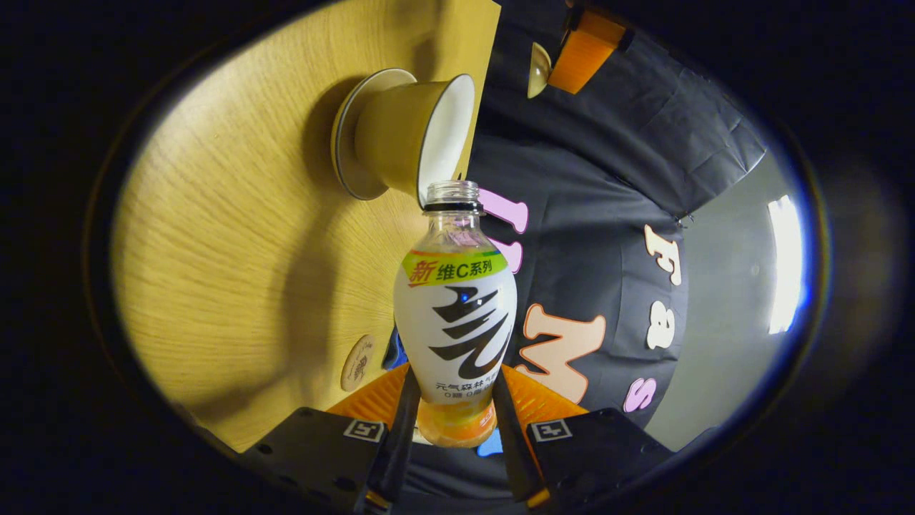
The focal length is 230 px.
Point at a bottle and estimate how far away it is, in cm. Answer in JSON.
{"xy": [455, 294], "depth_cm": 8.3}
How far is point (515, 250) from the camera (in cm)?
75.1
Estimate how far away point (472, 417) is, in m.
0.105
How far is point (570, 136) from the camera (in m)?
0.715
